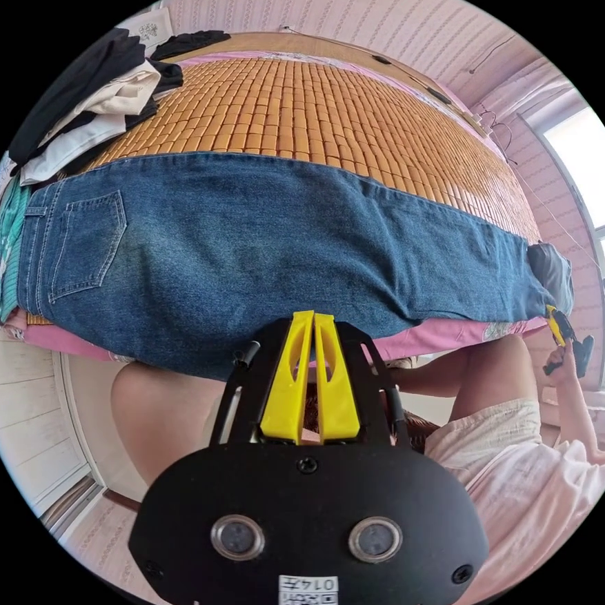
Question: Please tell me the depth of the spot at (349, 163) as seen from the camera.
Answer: 33.4cm

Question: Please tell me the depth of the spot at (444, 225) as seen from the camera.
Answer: 34.2cm

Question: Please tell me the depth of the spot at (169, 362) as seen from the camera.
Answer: 19.8cm

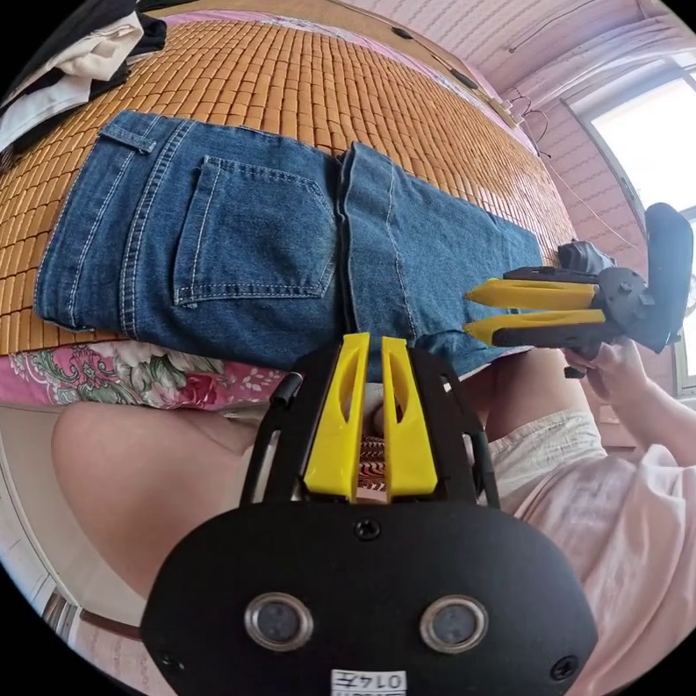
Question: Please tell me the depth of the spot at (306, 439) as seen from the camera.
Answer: 7.5cm

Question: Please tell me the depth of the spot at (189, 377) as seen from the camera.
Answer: 25.7cm

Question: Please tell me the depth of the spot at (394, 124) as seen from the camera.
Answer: 44.7cm

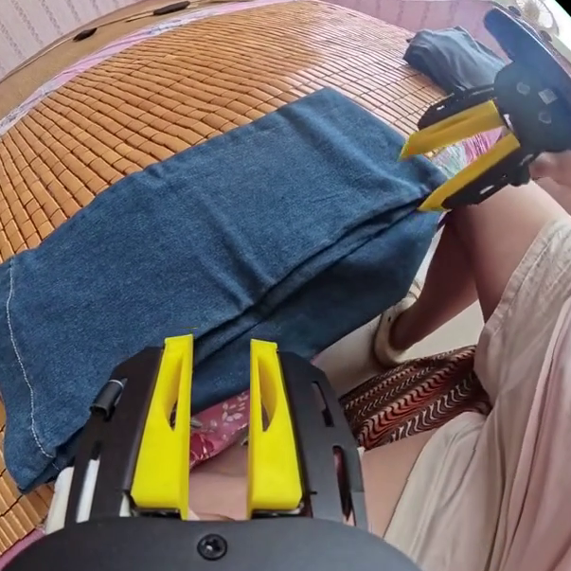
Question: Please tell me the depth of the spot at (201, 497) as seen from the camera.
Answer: 25.6cm

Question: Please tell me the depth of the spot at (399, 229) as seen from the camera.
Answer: 39.2cm

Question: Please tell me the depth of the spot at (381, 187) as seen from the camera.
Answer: 41.3cm

